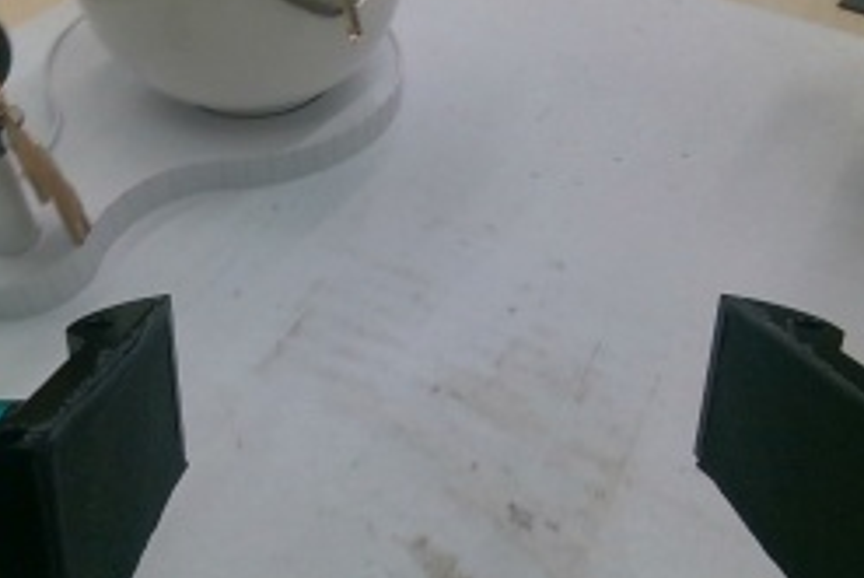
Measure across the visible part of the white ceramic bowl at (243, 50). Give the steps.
Real size ~ 11.7 cm
Opposite edges: (89, 15), (390, 15)
Size in pixels = 390 - 89 = 301 px
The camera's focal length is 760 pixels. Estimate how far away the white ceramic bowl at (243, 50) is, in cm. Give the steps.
Distance = focal length * real size / size in pixels = 760 * 11.7 / 301 = 29.5 cm
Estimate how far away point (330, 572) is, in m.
0.214
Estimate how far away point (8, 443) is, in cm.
7.0
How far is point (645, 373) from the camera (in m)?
0.267
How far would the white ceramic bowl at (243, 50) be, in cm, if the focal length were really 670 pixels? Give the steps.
Distance = focal length * real size / size in pixels = 670 * 11.7 / 301 = 26.0 cm
